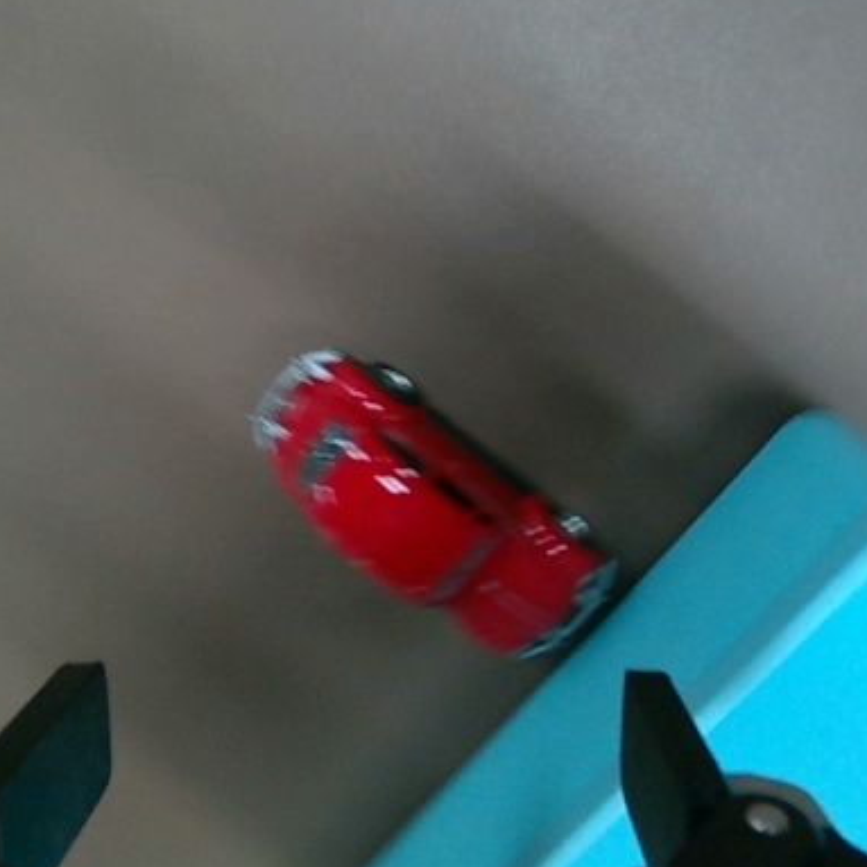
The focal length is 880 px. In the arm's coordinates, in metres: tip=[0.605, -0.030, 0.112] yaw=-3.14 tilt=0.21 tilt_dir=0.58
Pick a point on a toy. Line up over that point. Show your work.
Toy: pixel (431, 499)
Going straight down, the gripper lands at: (439, 524)
Offset right in the picture ≈ -0.003 m
Offset up in the picture ≈ 0.007 m
Picture right, in the arm's axes = (cos(yaw), sin(yaw)) = (cos(-3.14), sin(-3.14)) = (-1.000, -0.002)
Picture up, in the arm's axes = (-sin(yaw), cos(yaw)) = (0.002, -1.000)
Move = offset right × picture right + offset up × picture up = -0.003 × (-1.000, -0.002) + 0.007 × (0.002, -1.000) = (0.003, -0.007) m
New position = tip + move = (0.605, -0.030) + (0.003, -0.007) = (0.608, -0.037) m
Length of the move = √(0.003² + (-0.007)²) = 0.008 m
Already lined up (within 0.02 m)? 0.008 < 0.02, so yes
